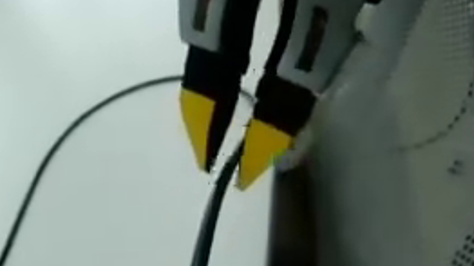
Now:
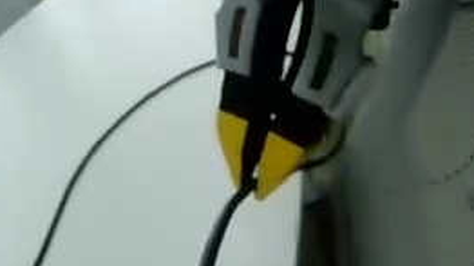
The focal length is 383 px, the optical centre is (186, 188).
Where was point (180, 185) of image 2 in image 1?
[151, 159]
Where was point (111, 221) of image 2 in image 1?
[82, 199]
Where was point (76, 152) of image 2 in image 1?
[48, 129]
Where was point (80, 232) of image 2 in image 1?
[51, 212]
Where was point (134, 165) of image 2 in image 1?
[106, 140]
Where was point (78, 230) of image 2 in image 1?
[49, 210]
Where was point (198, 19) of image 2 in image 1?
out of view
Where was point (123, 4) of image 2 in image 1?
out of view
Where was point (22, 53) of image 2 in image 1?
out of view
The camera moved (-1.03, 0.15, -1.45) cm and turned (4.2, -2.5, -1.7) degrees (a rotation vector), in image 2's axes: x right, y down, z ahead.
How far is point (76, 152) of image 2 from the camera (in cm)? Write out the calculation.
In image 1: (48, 129)
Lens distortion: too large to triangulate
Depth by eye: about 49.1 cm
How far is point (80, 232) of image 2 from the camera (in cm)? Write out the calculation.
In image 1: (51, 212)
Lens distortion: too large to triangulate
Depth by eye: about 38.2 cm
